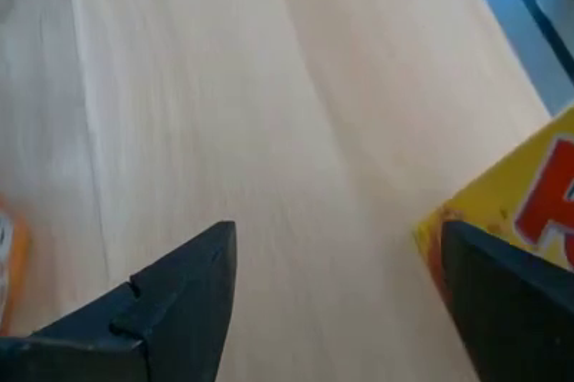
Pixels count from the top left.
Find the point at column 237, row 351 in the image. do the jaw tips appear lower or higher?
higher
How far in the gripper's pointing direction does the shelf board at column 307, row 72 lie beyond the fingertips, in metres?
0.101
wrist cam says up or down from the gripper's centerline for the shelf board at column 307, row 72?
up
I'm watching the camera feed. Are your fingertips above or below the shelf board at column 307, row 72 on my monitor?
below
